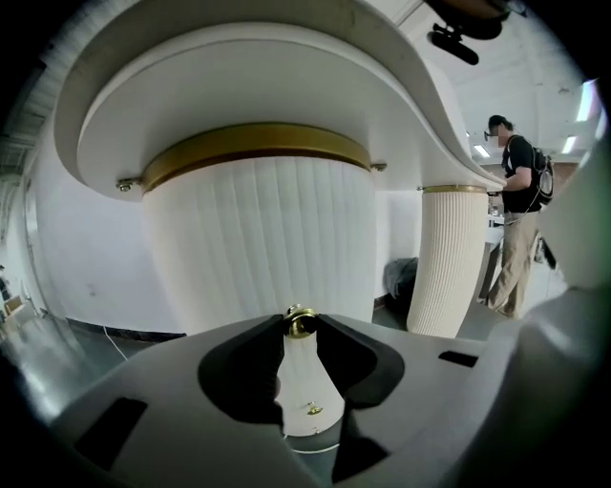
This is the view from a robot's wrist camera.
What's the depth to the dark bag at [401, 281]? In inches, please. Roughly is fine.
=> 29 inches.
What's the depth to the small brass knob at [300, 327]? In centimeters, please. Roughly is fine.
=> 11 centimeters.
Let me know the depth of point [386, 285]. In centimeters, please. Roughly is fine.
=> 85 centimeters.
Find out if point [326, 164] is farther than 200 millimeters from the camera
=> No.
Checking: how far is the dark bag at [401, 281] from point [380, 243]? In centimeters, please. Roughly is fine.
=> 26 centimeters.
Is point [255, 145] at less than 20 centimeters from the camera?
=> Yes.
